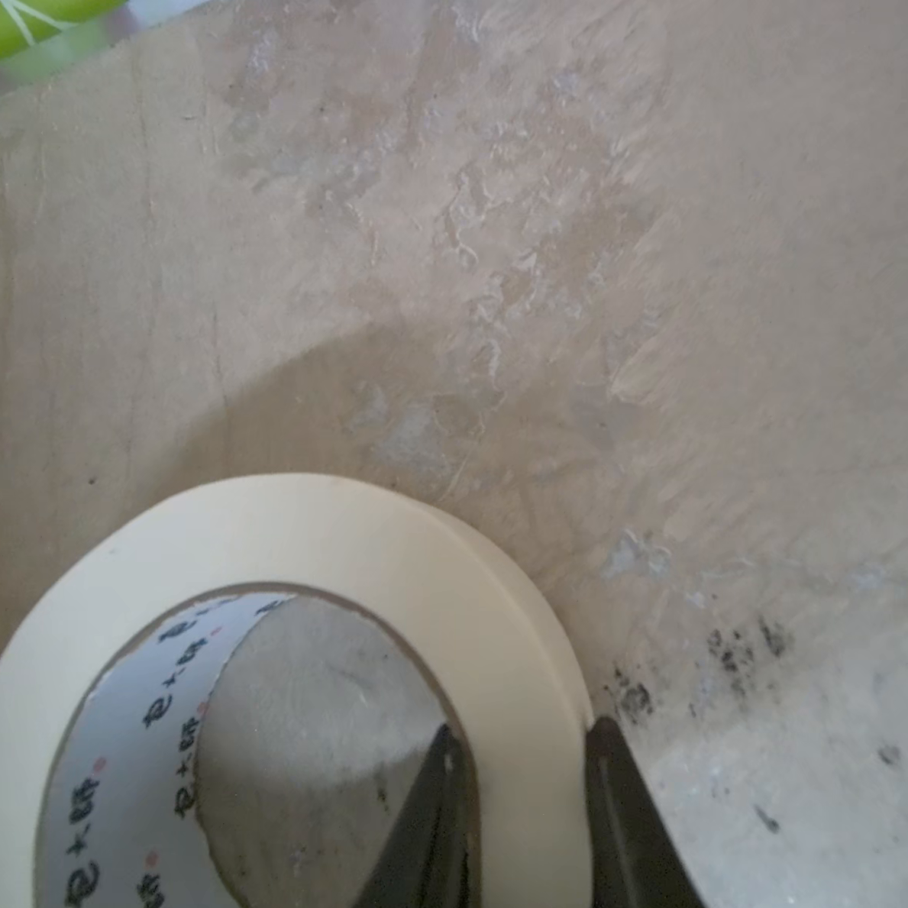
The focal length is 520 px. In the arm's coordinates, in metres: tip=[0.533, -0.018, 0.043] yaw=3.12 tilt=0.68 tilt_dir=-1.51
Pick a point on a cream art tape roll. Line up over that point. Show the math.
Cream art tape roll: at (72, 832)
Spot straight below the gripper: (527, 751)
Offset right in the picture ≈ -0.086 m
Offset up in the picture ≈ -0.015 m
Picture right, in the arm's axes = (cos(yaw), sin(yaw)) = (cos(3.12), sin(3.12)) = (-1.000, 0.022)
Picture up, in the arm's axes = (-sin(yaw), cos(yaw)) = (-0.022, -1.000)
Move = offset right × picture right + offset up × picture up = -0.086 × (-1.000, 0.022) + (-0.015) × (-0.022, -1.000) = (0.086, 0.013) m
Target = tip + move = (0.533, -0.018) + (0.086, 0.013) = (0.619, -0.005) m
Length of the move = √(0.086² + 0.013²) = 0.087 m
Already lined up (within 0.02 m)? 0.087 ≥ 0.02, so no
